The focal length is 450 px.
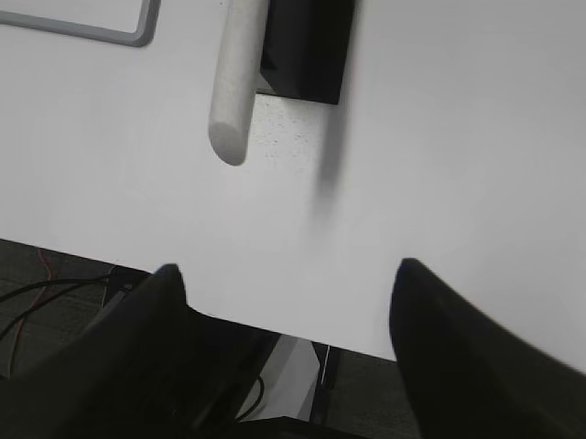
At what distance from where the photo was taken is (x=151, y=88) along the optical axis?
37.7 cm

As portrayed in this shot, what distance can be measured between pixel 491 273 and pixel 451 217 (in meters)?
0.050

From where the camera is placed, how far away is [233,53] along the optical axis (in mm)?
213

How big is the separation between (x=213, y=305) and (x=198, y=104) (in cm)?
16.5

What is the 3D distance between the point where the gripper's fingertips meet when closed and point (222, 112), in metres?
0.118

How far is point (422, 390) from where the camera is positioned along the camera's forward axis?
99 millimetres

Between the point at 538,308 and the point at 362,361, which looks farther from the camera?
the point at 362,361

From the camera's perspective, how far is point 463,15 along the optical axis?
33.7 cm

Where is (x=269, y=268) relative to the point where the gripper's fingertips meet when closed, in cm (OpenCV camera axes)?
(-1.9, 2.7, 24.0)

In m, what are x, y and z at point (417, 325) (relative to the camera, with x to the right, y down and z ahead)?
(0.027, 0.027, 0.101)

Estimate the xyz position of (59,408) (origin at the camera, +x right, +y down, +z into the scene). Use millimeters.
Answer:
(-32, 28, 62)

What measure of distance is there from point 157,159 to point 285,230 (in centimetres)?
12.2

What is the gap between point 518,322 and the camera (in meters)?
0.332

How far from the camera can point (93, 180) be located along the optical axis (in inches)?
15.14

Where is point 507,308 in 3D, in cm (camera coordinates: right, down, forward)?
(15.6, 7.8, 33.3)

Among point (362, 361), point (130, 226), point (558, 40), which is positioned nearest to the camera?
point (558, 40)

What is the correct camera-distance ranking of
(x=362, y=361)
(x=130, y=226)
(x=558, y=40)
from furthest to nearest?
(x=362, y=361) > (x=130, y=226) > (x=558, y=40)

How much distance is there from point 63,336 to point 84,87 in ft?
3.713

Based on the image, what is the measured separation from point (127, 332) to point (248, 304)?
0.937 ft

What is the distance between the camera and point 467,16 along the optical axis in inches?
13.27

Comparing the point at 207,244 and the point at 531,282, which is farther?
the point at 207,244

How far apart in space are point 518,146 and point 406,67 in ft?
0.333

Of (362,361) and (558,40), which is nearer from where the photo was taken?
(558,40)

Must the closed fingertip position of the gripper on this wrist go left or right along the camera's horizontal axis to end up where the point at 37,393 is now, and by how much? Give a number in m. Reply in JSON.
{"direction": "left", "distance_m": 0.036}

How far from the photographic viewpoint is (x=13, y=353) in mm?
1303

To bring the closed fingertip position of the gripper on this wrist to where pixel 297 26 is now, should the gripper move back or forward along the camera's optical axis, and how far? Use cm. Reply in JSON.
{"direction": "forward", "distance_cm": 17.5}

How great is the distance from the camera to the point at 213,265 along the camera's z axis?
0.368 metres
